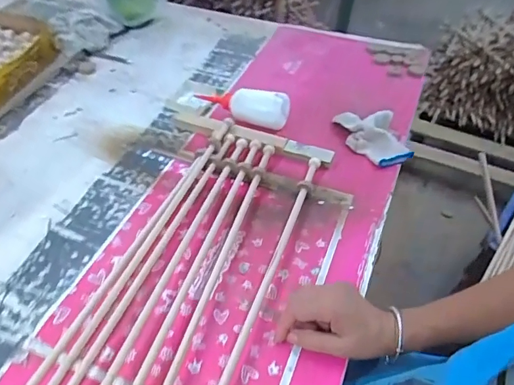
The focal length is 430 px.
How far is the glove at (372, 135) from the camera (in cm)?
73.2
